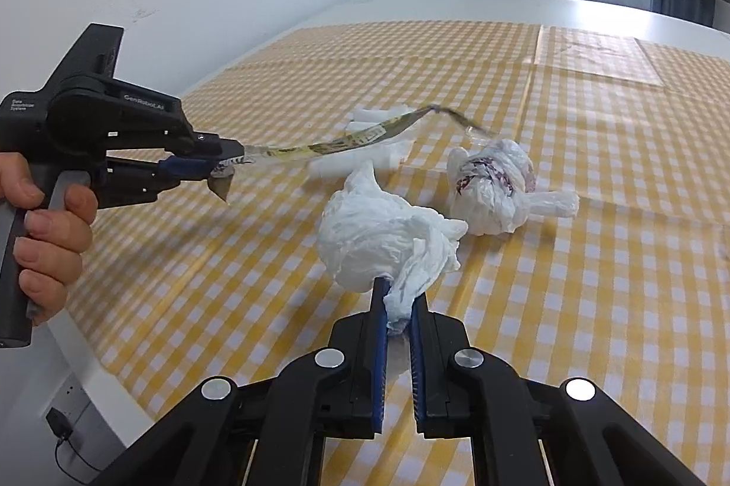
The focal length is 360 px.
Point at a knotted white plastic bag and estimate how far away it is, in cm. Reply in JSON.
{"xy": [495, 184], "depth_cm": 21.1}
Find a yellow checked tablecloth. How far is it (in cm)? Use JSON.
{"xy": [663, 272], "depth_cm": 18.7}
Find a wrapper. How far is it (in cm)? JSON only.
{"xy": [351, 140], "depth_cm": 30.2}
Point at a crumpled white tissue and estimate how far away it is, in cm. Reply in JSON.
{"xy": [381, 242], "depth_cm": 13.4}
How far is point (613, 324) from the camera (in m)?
0.17
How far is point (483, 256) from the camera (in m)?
0.23
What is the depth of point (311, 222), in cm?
27.2
